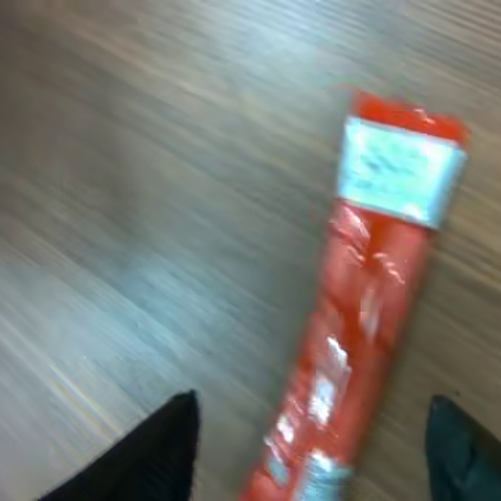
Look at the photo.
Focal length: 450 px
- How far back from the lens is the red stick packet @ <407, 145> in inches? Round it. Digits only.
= 6
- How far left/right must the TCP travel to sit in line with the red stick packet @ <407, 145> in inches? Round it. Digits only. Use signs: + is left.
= -1
